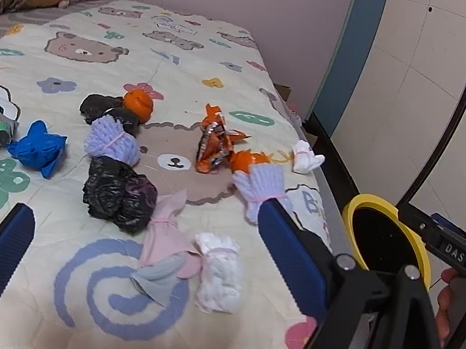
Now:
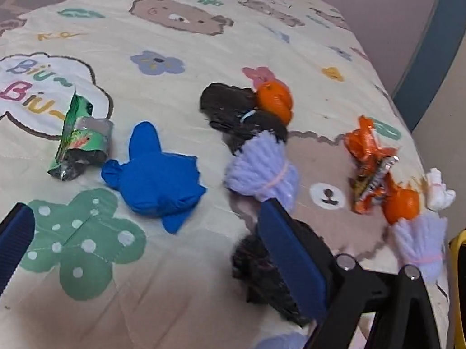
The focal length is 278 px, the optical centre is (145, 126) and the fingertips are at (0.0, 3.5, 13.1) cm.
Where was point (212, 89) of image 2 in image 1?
[89, 98]
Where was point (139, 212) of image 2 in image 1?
[26, 166]
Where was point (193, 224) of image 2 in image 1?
[62, 175]
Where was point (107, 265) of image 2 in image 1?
[5, 193]
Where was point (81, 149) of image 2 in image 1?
out of view
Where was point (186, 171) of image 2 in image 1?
[54, 140]
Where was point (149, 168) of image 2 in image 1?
[32, 139]
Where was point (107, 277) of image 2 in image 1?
[5, 199]
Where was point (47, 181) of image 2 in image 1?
out of view
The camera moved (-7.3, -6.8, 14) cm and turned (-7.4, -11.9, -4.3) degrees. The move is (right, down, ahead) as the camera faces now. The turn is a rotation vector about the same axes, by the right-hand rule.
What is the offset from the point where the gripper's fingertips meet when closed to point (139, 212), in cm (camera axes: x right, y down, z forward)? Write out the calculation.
Same point in image 1: (26, 166)
Lens distortion: small
Without the rotation = (26, 166) rotated by (7.4, 11.9, 4.3) degrees = (89, 122)
Parallax in y = 122 - 212 = -90 px
Pixels from centre = 122 - 126 = -4 px
Depth = (focal length · move down - pixels from centre · move ahead) / parallax = (278 · (-6.8) - (-4) · 14) / (-90) = (-1890.4 - (-56)) / (-90) = -1834.4 / (-90) = 20.4 cm
Right of the camera ≈ -0.4 cm
Down from the camera ≈ 6.5 cm
Offset = (right, down, depth) - fingertips = (-0.4, 6.5, 20.4) - (0.0, 3.5, 13.1) = (-0.4, 3.0, 7.3) cm
Between the fingers? no
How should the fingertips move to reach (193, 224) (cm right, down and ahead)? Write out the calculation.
Same point in image 1: (62, 175)
Lens distortion: small
Without the rotation = (62, 175) rotated by (7.4, 11.9, 4.3) degrees = (121, 133)
Parallax in y = 133 - 224 = -91 px
Pixels from centre = 133 - 126 = 7 px
Depth = (focal length · move down - pixels from centre · move ahead) / parallax = (278 · (-6.8) - 7 · 14) / (-91) = (-1890.4 - 98) / (-91) = -1988.4 / (-91) = 21.9 cm
Right of the camera ≈ 4.0 cm
Down from the camera ≈ 8.1 cm
Offset = (right, down, depth) - fingertips = (4.0, 8.1, 21.9) - (0.0, 3.5, 13.1) = (4.0, 4.6, 8.8) cm
Between the fingers? no
